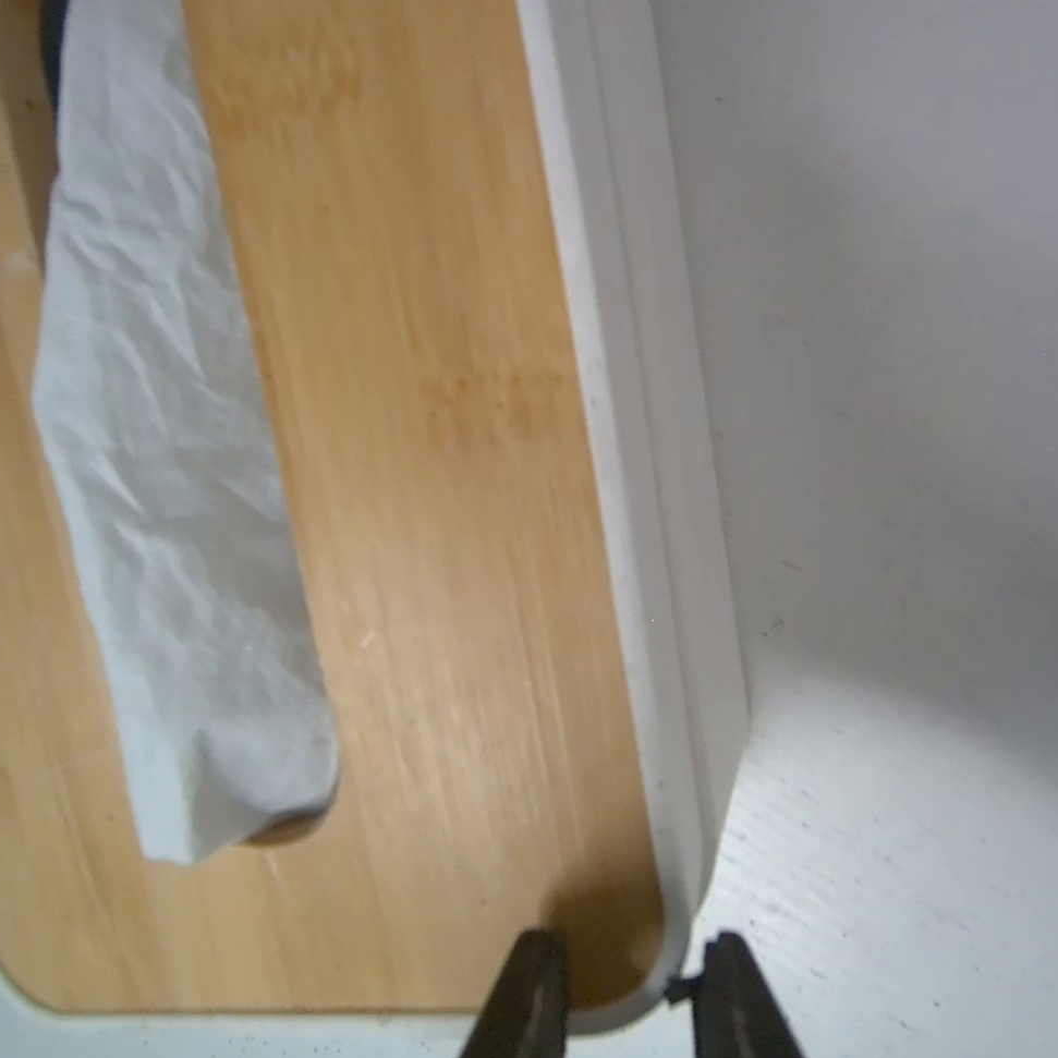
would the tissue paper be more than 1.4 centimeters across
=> Yes.
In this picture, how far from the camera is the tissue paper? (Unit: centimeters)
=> 9.8
